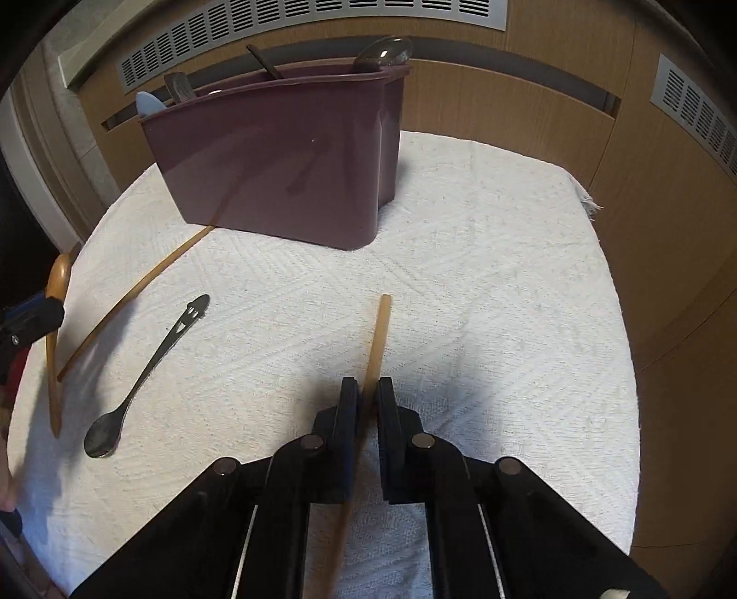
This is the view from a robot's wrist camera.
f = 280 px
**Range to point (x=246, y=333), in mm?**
~146 millimeters

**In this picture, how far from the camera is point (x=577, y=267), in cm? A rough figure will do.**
~16 centimeters

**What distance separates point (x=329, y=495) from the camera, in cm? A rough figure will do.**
~7 centimeters

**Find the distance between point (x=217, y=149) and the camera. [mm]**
~132 millimeters

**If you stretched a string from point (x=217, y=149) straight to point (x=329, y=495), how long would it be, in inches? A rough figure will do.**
~7 inches

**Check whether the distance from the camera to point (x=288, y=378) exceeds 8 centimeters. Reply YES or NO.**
YES

